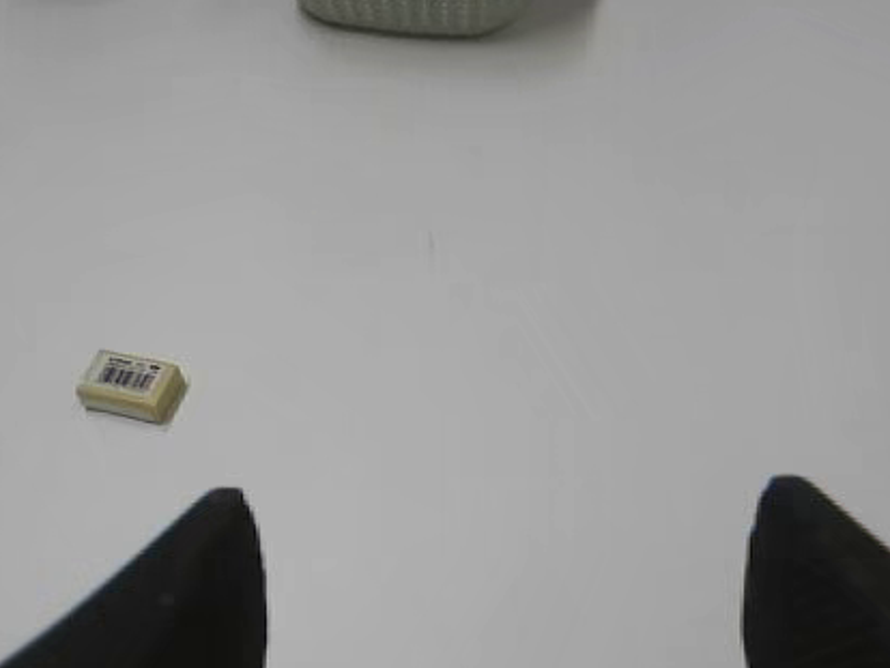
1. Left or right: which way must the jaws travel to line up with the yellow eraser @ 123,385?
left
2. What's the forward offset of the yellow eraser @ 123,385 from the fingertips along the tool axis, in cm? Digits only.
25.2
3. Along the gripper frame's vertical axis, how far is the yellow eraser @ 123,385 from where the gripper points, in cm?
10.0 down
